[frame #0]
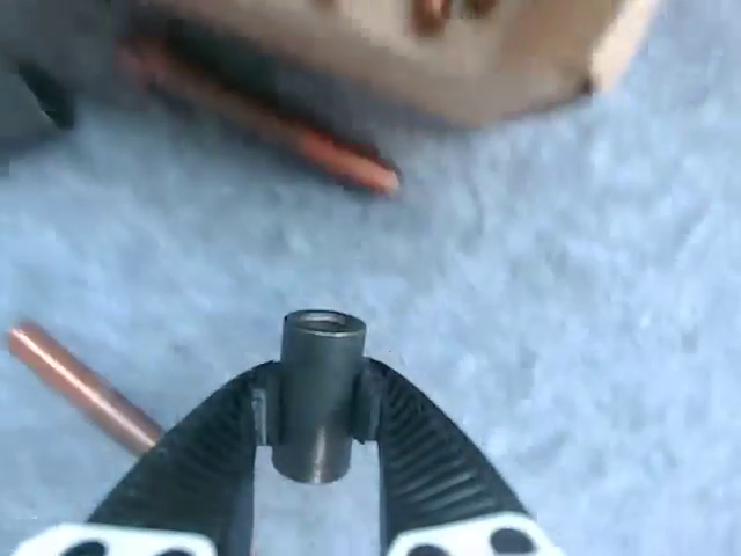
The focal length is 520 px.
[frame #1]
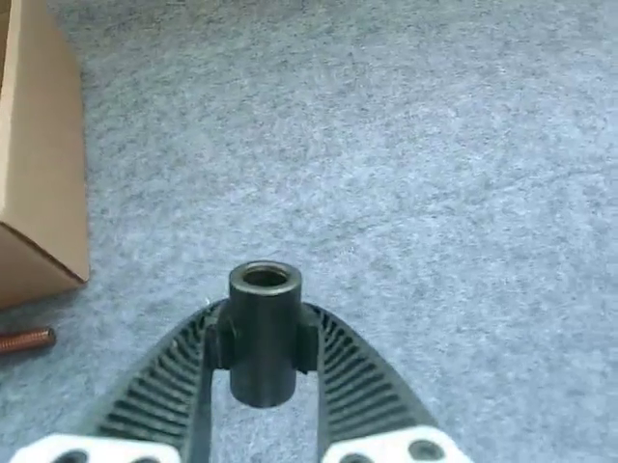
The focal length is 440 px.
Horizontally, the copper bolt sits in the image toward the left.
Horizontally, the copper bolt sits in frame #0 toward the left.
